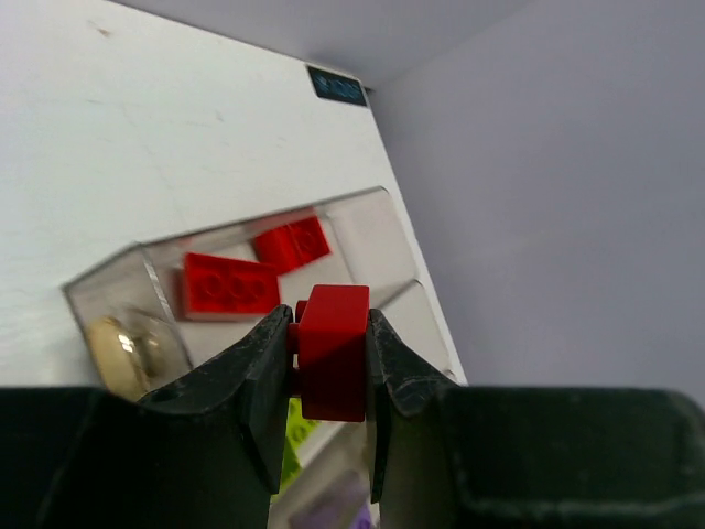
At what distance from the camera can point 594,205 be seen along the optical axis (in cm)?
47.6

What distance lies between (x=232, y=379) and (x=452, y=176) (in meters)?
0.508

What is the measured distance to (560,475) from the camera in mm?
30

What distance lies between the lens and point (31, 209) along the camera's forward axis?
0.619 feet

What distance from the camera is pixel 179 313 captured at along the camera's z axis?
231mm

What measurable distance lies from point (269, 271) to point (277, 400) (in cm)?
16.3

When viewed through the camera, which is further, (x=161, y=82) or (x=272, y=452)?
(x=161, y=82)

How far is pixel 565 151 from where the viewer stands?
47.9 centimetres

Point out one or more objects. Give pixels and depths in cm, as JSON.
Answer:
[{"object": "red brick", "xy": [333, 351], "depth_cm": 11.9}]

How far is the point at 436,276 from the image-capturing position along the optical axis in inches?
22.86

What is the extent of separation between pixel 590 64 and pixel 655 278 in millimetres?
238

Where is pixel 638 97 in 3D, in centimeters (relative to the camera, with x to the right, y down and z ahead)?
(30.1, -17.5, 43.7)

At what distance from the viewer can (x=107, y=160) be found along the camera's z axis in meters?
0.224

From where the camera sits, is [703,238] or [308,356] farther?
[703,238]

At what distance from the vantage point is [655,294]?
1.527 feet

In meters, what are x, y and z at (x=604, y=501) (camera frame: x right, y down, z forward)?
(0.017, 0.016, 0.029)

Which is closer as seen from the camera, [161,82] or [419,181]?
[161,82]

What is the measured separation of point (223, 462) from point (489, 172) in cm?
52.1
